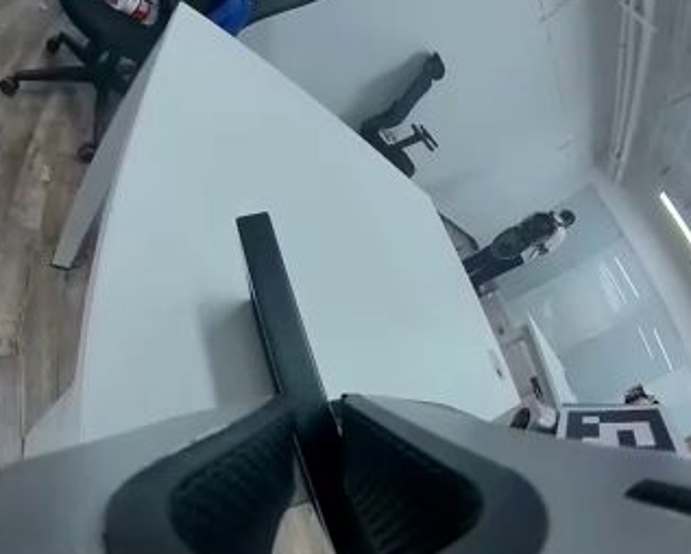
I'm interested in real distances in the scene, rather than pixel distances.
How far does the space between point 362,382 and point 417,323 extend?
0.176 metres

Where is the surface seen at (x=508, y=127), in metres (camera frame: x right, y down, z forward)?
(1.773, -1.542, 3.138)

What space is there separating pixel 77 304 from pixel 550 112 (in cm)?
423.2

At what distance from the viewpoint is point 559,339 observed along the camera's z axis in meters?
4.797

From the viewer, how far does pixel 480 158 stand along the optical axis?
349.9 cm

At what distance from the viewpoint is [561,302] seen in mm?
4835

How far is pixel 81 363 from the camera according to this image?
0.429 feet

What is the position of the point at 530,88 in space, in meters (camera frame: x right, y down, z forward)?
(1.842, -1.768, 2.698)

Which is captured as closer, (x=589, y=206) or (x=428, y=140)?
(x=428, y=140)

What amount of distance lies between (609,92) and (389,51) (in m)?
3.085

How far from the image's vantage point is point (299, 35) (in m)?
1.709

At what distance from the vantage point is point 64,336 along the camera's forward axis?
2.193 feet

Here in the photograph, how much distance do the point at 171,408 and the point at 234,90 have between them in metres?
0.360

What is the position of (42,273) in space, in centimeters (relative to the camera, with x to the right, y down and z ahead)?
(-79.4, 1.5, 67.3)

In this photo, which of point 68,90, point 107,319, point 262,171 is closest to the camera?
point 107,319

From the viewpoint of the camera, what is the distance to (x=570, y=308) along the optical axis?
4744mm

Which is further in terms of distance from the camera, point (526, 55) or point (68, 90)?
point (526, 55)

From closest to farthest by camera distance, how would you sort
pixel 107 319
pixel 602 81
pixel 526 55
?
pixel 107 319 < pixel 526 55 < pixel 602 81

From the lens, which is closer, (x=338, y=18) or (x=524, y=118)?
(x=338, y=18)

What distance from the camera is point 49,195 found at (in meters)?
0.751

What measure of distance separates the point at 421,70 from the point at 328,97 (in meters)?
0.727

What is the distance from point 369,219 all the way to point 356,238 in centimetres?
8.0

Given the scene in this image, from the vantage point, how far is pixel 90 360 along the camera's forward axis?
0.432 ft
